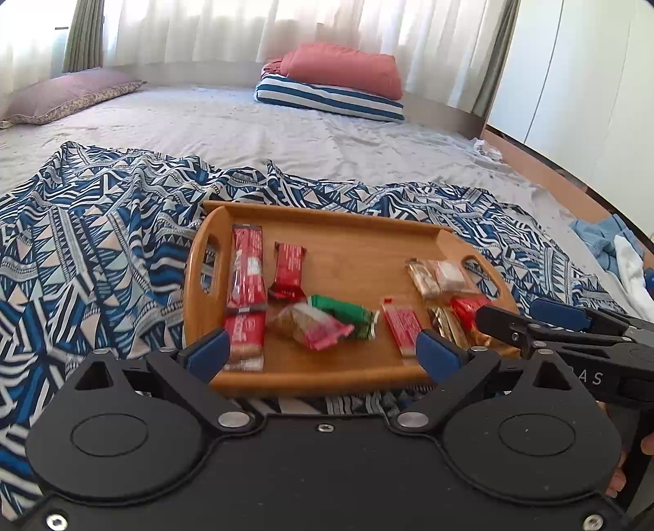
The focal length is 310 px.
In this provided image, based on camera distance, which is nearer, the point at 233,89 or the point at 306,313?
the point at 306,313

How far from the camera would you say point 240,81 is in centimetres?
133.6

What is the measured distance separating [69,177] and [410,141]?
103.7 cm

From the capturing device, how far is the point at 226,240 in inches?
12.99

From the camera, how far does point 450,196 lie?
0.647m

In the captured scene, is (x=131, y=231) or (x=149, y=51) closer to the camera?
(x=131, y=231)

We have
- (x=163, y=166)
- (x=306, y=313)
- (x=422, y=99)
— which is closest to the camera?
(x=306, y=313)

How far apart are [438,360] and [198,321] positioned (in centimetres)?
18.0

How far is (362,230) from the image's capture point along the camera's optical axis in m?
0.423

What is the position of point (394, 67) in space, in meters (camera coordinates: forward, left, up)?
(1.175, -0.316, 0.870)

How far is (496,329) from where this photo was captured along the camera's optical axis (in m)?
0.164

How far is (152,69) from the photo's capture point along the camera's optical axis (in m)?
1.184

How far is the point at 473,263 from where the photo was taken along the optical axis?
401 mm

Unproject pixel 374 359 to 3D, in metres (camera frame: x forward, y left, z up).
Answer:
(0.254, -0.043, -0.089)

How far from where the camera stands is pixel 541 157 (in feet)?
3.497

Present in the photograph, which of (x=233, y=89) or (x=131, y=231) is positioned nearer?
(x=131, y=231)

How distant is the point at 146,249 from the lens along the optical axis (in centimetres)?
30.0

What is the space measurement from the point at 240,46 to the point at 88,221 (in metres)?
1.360

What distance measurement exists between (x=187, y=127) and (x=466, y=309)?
76.1 centimetres

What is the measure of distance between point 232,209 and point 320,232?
0.389ft

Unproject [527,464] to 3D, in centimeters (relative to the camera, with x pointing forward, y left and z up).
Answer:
(3.8, -3.9, -4.0)

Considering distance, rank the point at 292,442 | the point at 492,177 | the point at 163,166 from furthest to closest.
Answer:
the point at 492,177 → the point at 163,166 → the point at 292,442

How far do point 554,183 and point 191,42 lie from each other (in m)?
1.828
